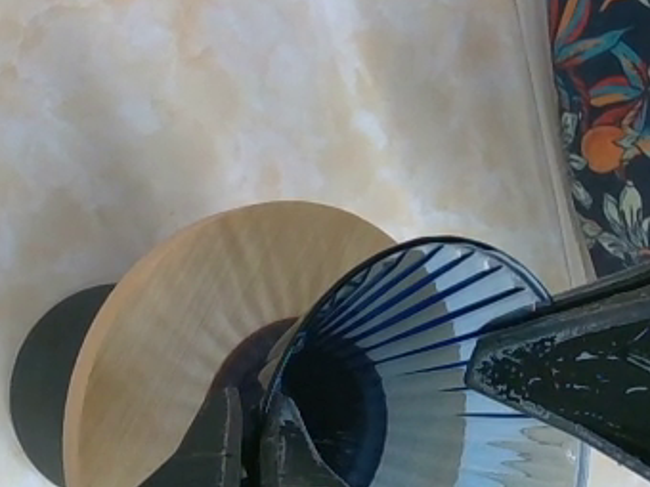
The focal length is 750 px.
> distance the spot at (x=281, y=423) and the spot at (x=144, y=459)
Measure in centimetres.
5.6 centimetres
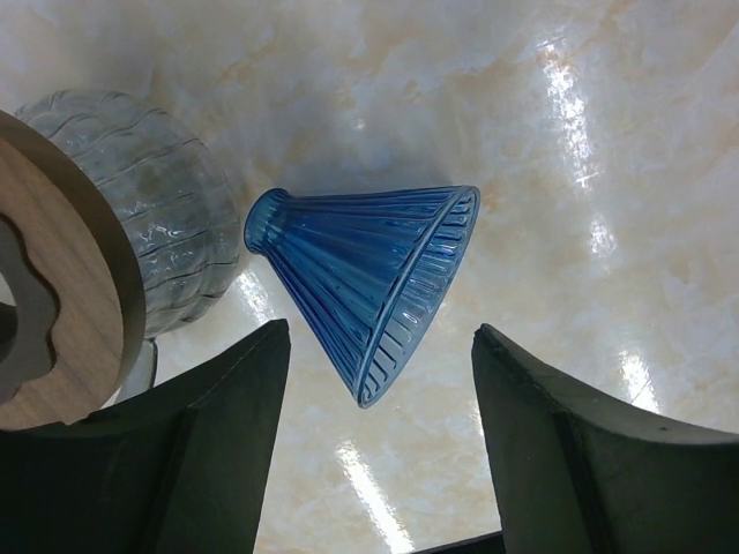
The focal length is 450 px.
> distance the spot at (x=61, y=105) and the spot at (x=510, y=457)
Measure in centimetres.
18.6 centimetres
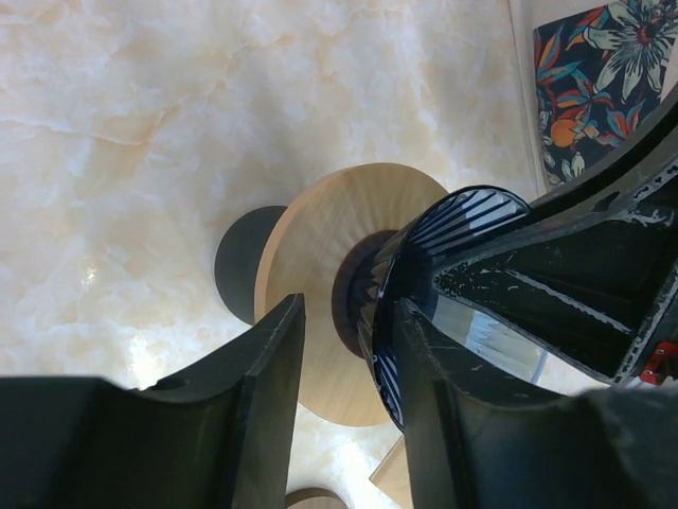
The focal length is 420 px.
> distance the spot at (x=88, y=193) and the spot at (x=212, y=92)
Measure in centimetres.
10.3 centimetres
